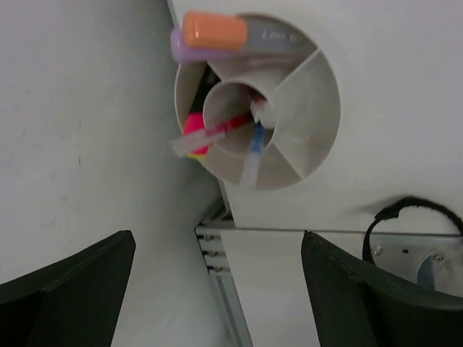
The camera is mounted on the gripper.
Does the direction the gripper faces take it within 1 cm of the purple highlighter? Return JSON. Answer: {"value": false}
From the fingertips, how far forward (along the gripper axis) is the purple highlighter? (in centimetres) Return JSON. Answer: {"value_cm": 15.9}
